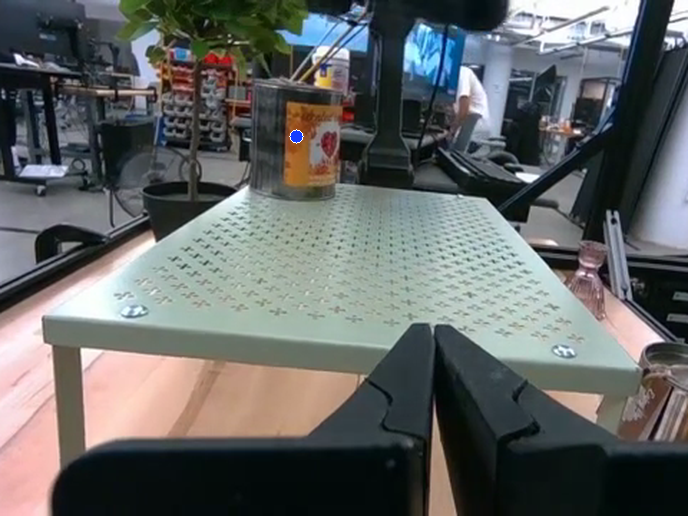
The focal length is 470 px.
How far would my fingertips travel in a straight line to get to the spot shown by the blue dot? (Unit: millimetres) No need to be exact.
Around 307 mm.
